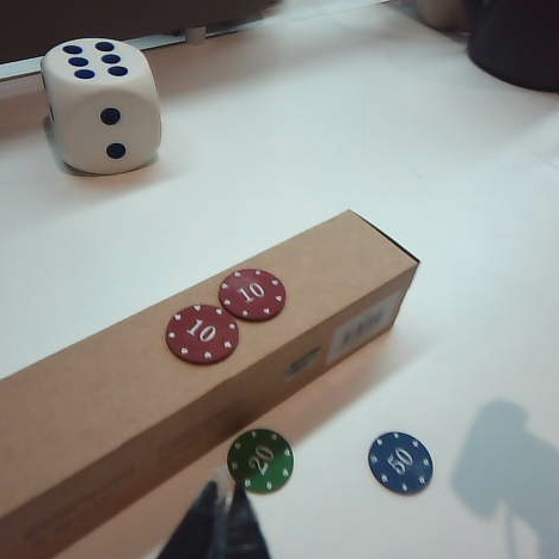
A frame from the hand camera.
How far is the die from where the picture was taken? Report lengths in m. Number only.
0.42
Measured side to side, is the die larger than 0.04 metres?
yep
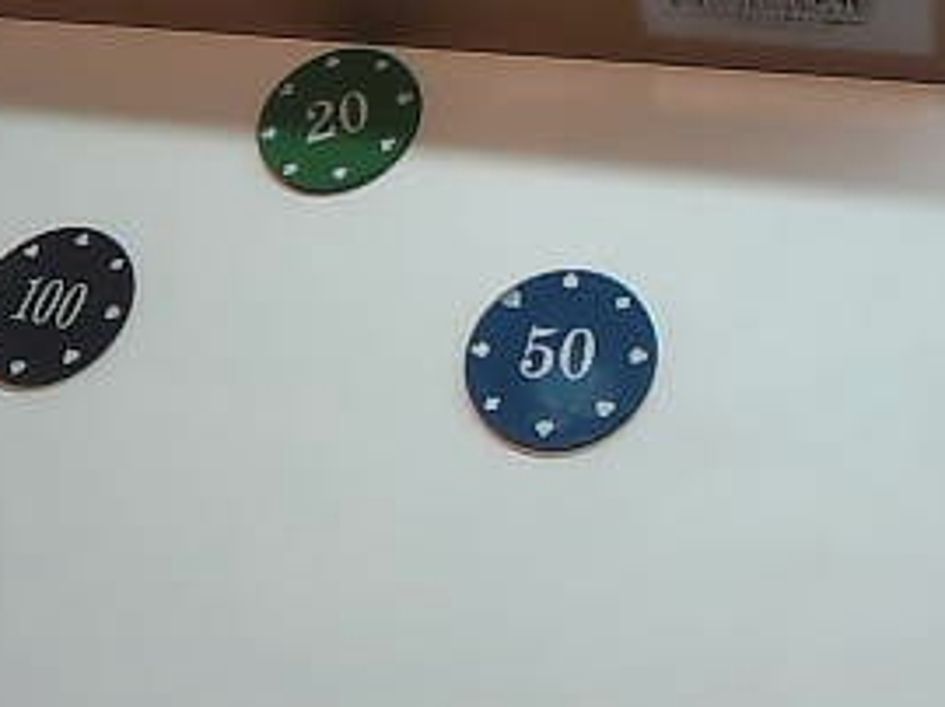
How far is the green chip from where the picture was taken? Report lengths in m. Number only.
0.36
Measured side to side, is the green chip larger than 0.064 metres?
nope
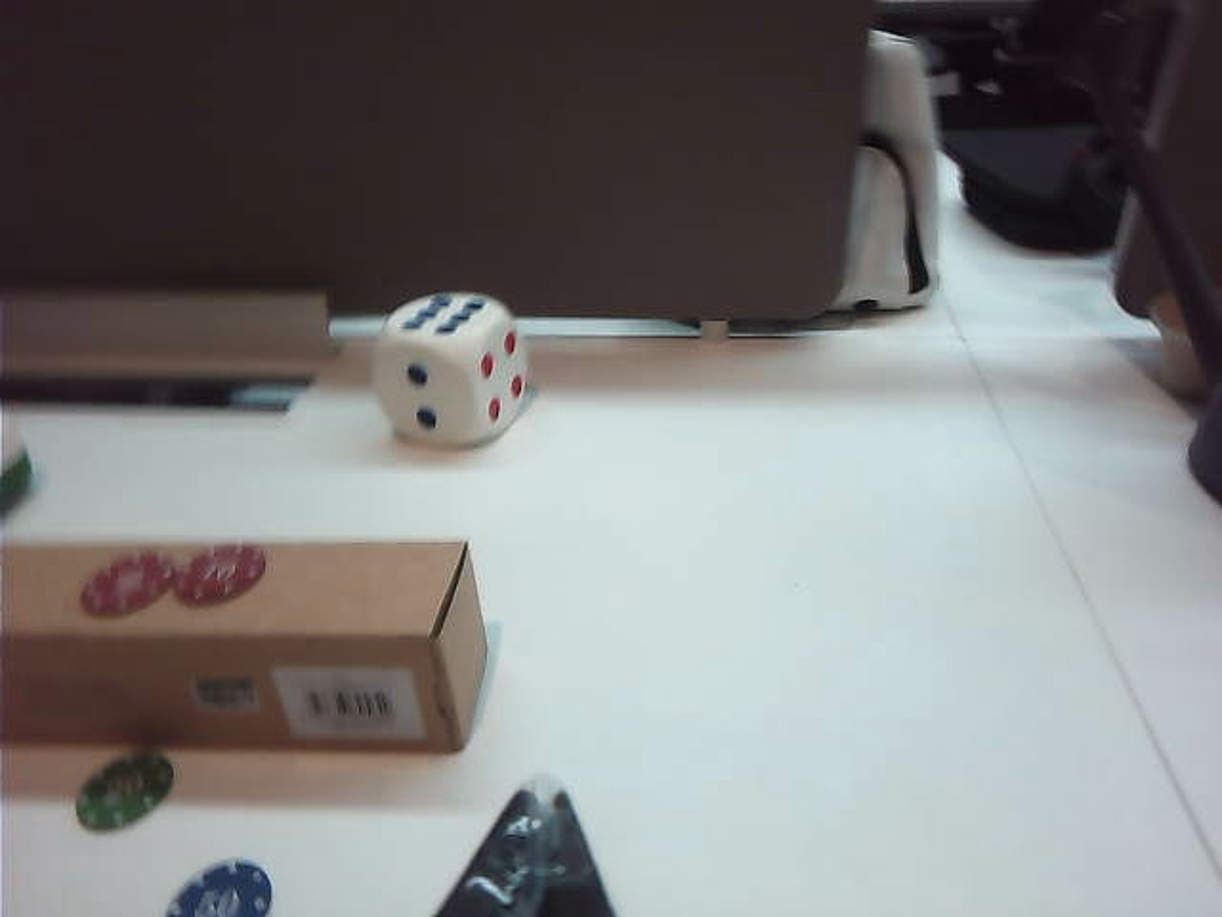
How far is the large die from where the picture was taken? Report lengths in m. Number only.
0.57
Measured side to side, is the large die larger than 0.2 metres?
nope
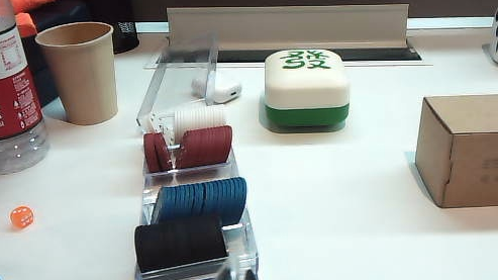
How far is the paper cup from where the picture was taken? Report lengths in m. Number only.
0.46
